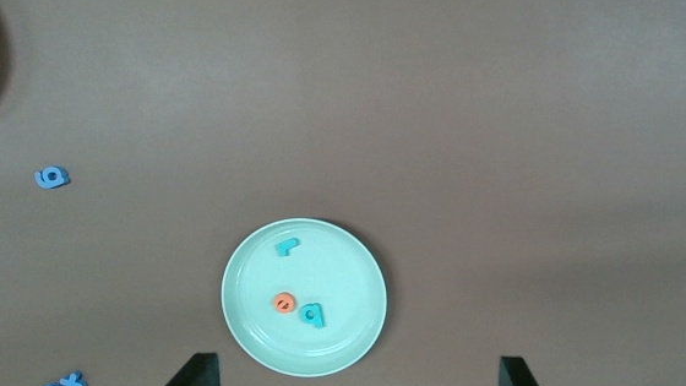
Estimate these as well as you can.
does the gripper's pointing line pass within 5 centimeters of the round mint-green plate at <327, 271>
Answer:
no
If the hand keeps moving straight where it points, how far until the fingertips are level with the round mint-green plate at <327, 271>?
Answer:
408 millimeters
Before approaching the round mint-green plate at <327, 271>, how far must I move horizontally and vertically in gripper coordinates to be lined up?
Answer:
left 67 millimeters, down 82 millimeters
